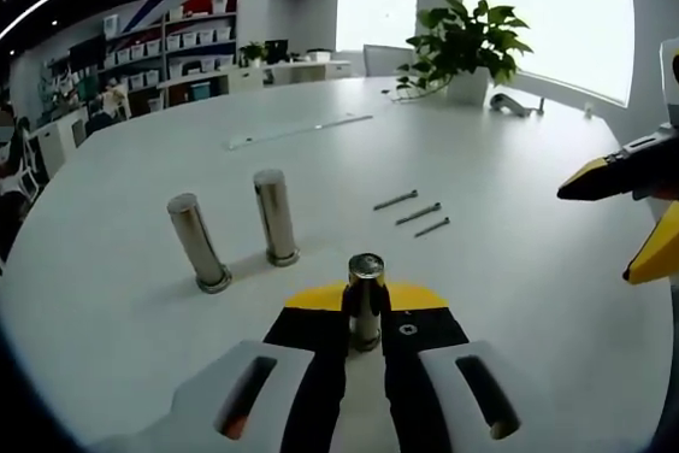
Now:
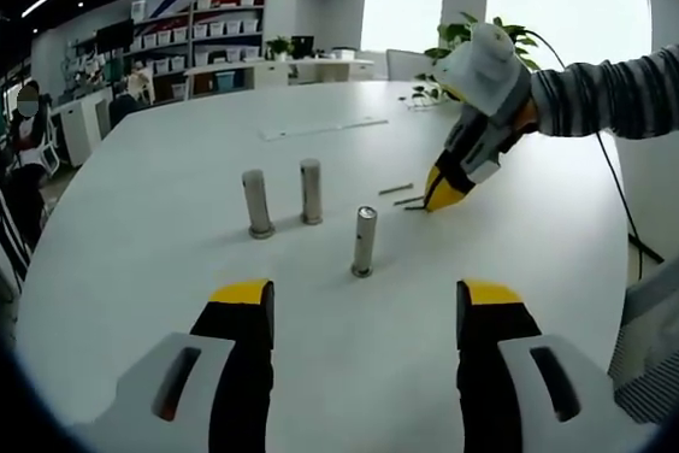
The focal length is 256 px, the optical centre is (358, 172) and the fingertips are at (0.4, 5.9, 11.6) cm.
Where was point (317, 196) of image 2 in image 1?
[283, 224]
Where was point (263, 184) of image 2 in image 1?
[198, 215]
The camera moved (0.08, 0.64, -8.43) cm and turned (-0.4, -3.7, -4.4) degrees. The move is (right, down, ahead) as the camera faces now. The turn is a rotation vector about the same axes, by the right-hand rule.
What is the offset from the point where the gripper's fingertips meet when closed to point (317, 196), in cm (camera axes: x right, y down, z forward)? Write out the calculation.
In image 1: (283, 224)
Lens distortion: small
With the camera's turn undone = (283, 224) rotated by (0.4, 3.7, 4.4) degrees = (297, 216)
Parallax in x = 297 - 317 = -20 px
Pixels from centre = 297 - 358 = -61 px
Depth = (focal length · move right - pixels from centre · move ahead) / parallax = (256 · 0.08 - (-61) · (-8.43)) / (-20) = (20.48 - 514.23) / (-20) = -493.75 / (-20) = 24.7 cm
Right of the camera ≈ -4.1 cm
Down from the camera ≈ 2.4 cm
Offset = (right, down, depth) - fingertips = (-4.1, 2.4, 24.7) - (0.4, 5.9, 11.6) = (-4.5, -3.5, 13.1) cm
Between the fingers? no
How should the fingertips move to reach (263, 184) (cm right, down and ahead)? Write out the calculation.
In image 1: (198, 215)
Lens distortion: too large to triangulate
Depth ≈ 21.6 cm
Right of the camera ≈ -8.5 cm
Down from the camera ≈ 1.1 cm
Offset = (right, down, depth) - fingertips = (-8.5, 1.1, 21.6) - (0.4, 5.9, 11.6) = (-8.9, -4.8, 10.0) cm
Between the fingers? no
